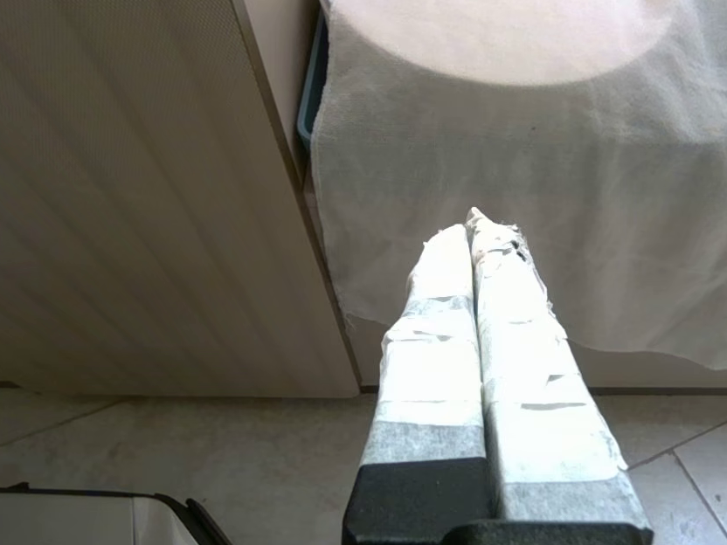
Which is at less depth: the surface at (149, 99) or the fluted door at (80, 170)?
The surface at (149, 99)
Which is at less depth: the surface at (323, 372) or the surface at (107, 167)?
The surface at (107, 167)
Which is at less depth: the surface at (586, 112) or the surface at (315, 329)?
The surface at (586, 112)
